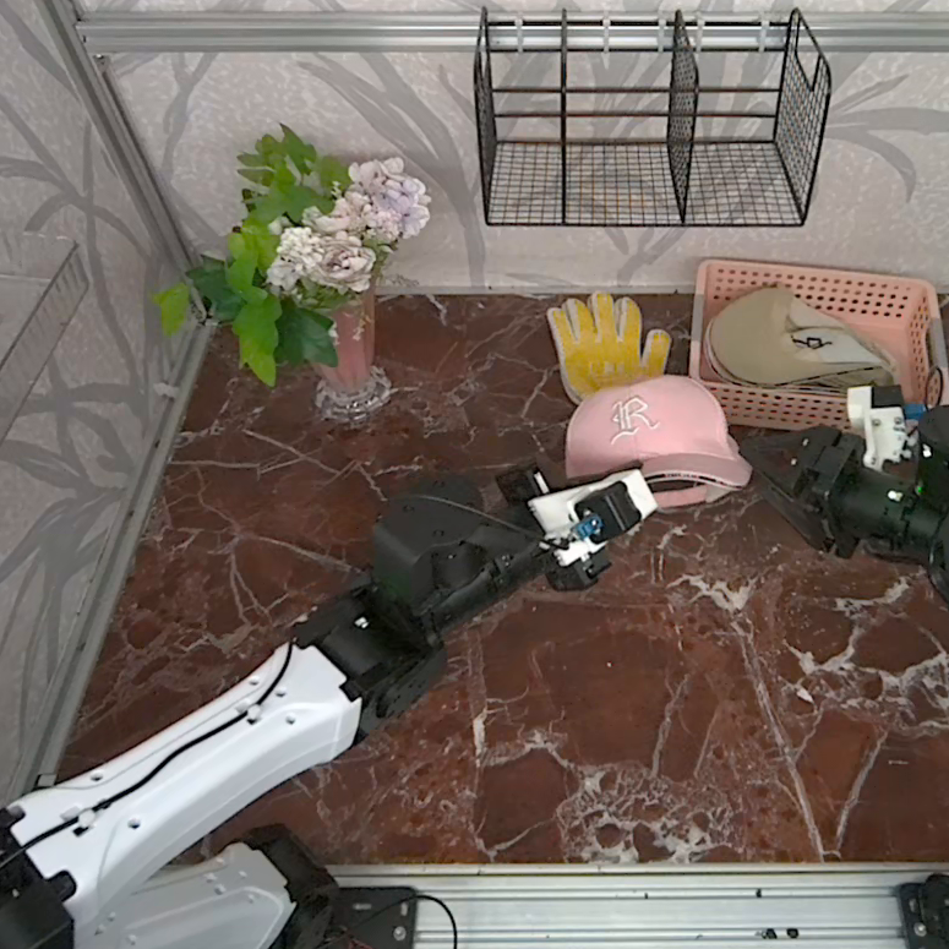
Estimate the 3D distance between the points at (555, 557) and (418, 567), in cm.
12.7
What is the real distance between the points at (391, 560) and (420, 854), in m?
0.395
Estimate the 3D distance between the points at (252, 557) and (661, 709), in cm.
46.6
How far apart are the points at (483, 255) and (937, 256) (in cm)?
62.5
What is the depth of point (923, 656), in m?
0.913
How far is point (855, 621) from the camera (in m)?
0.936
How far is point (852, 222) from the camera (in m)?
1.201
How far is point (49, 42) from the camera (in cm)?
93.9
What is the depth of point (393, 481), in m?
1.048
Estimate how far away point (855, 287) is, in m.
1.158
